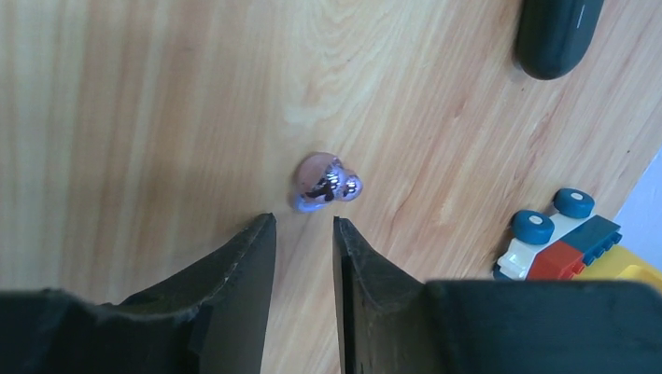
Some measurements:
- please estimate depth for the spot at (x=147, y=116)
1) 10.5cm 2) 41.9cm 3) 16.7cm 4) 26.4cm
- 1) 10.5cm
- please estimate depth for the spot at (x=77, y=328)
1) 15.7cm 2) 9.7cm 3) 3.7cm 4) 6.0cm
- 3) 3.7cm
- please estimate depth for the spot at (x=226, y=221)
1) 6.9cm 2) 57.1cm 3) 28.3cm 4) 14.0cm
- 4) 14.0cm
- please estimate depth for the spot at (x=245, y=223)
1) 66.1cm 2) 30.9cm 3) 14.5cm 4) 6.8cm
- 3) 14.5cm
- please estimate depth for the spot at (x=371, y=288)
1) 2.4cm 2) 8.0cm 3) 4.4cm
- 2) 8.0cm
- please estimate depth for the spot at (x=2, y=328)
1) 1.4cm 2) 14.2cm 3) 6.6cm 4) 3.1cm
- 4) 3.1cm
